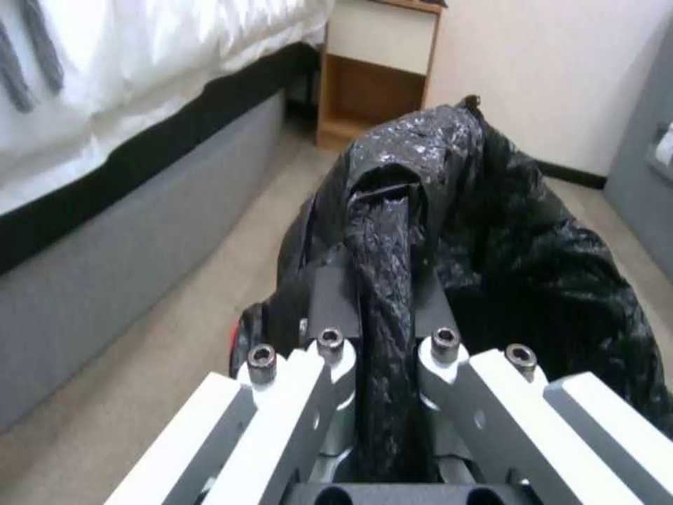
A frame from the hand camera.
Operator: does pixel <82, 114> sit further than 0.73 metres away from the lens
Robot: No
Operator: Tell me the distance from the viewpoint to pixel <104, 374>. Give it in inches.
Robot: I'd estimate 21.7 inches.
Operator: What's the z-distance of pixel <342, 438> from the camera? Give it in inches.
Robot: It's about 3.7 inches away.
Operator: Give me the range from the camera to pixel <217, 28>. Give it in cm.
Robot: Around 61.9 centimetres.
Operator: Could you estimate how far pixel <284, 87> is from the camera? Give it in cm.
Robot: 117.6 centimetres, roughly.
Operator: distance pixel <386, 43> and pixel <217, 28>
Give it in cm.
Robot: I get 74.0 centimetres.
